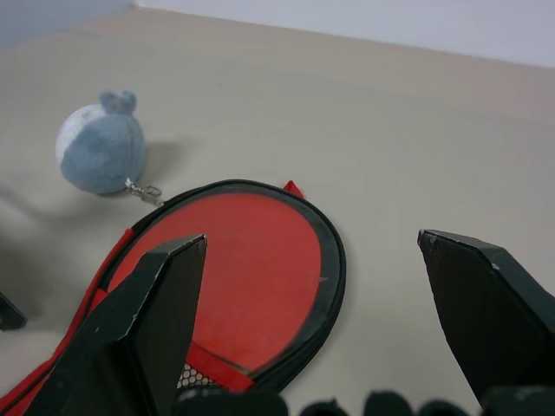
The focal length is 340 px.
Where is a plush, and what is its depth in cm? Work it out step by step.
Location: (101, 151)
Edges: (91, 104), (108, 192)
Span in pixels = √((108 - 91)² + (192 - 104)²) = 90 px
Real span ≈ 7.6 cm
Depth = focal length · real span / span in pixels = 340 · 7.6 / 90 = 28.7 cm
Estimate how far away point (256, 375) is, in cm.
19.0
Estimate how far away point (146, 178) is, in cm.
32.8
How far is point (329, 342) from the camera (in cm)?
21.5
